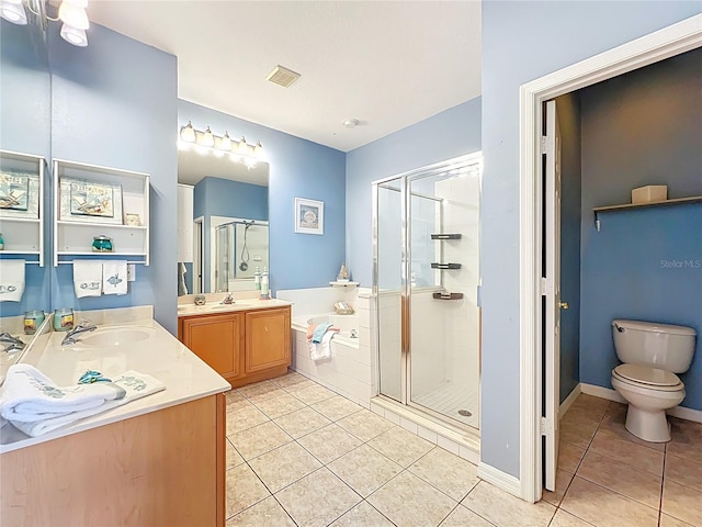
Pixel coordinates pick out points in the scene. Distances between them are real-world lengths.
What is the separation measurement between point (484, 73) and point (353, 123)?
5.73 feet

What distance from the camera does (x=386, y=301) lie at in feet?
8.66

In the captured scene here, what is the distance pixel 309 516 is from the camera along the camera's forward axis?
1406 mm

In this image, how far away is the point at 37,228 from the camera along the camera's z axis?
1.53 m

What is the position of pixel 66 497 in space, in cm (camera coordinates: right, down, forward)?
(-75, 62, 78)

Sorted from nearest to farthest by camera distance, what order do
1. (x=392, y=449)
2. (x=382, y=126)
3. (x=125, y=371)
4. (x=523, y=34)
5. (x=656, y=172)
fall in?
(x=125, y=371)
(x=523, y=34)
(x=392, y=449)
(x=656, y=172)
(x=382, y=126)

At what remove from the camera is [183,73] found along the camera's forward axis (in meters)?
2.35

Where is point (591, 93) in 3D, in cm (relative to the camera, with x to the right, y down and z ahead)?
(219, -154, 271)

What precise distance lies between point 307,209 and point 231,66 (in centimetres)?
164

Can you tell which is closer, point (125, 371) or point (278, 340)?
point (125, 371)

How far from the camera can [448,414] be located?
7.34 feet

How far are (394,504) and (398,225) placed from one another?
77.9 inches

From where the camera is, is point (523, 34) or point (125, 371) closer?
point (125, 371)

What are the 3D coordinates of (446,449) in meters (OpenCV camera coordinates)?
(0.62, 1.21, 1.94)

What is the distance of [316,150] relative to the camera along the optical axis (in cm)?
371

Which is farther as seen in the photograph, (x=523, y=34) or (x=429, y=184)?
(x=429, y=184)

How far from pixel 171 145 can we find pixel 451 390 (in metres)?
3.02

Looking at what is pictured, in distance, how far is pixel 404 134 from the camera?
132 inches

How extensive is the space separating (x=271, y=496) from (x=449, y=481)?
96 centimetres

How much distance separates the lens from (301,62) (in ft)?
7.27

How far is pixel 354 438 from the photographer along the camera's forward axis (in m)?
2.05

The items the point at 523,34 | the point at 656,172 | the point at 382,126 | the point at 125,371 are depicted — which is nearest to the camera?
the point at 125,371

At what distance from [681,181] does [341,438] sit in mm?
3210
